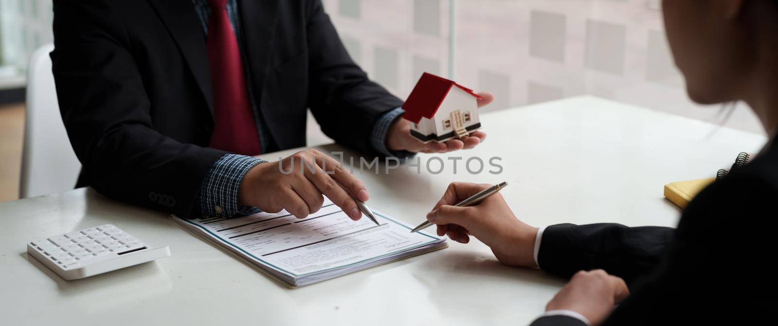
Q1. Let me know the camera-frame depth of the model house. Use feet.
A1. 4.7 feet from the camera.

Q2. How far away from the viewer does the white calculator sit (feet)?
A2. I'd say 3.9 feet.

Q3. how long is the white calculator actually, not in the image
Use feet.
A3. Around 0.5 feet, longest side.

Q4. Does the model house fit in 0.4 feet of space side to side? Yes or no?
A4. yes

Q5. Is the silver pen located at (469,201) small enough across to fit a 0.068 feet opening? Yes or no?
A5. yes

